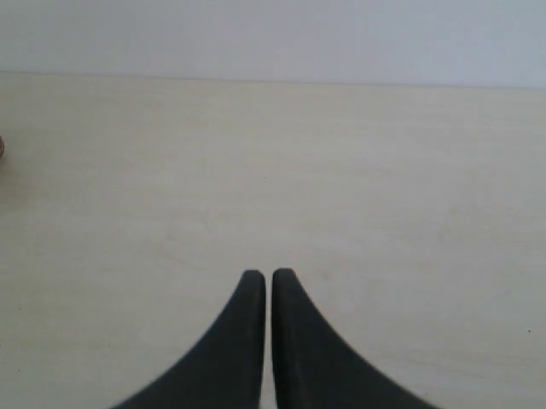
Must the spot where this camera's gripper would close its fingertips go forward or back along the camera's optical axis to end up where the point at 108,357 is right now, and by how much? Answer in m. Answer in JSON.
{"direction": "forward", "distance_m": 0.174}

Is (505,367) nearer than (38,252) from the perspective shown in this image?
Yes

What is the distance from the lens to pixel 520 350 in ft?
0.960

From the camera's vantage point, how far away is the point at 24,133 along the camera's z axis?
21.75 inches

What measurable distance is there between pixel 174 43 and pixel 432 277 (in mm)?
508

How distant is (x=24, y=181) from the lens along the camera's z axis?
1.526 ft

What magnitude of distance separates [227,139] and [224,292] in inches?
9.55

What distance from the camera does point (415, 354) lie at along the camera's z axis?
0.291m

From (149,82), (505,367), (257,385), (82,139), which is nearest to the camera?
(257,385)

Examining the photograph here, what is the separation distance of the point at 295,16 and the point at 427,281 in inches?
16.73

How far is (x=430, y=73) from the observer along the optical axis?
2.079 ft

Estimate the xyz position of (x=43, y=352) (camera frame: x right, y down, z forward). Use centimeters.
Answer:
(-16.1, 11.6, 29.8)

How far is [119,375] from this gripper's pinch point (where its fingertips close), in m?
0.214

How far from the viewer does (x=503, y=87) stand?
2.076 ft

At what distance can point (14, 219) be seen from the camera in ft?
1.359

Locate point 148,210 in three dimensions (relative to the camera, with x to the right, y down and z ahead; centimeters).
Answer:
(-12.3, 2.3, 42.2)

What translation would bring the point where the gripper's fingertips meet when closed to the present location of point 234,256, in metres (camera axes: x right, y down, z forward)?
(-0.032, 0.029, 0.248)

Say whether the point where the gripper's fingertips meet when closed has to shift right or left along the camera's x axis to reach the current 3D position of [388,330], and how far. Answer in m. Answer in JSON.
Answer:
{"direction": "right", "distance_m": 0.085}

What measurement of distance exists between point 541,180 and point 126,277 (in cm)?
42.6

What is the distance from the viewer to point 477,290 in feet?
1.094

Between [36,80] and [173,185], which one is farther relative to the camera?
[36,80]

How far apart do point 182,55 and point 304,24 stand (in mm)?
197

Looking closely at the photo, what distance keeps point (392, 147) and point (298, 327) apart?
45.0 cm

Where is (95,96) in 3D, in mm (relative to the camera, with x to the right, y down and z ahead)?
(-266, -137, 638)

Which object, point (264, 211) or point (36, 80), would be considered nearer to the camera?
point (264, 211)

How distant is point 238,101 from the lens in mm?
618

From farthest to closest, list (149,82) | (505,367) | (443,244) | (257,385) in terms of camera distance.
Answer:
(149,82), (443,244), (505,367), (257,385)
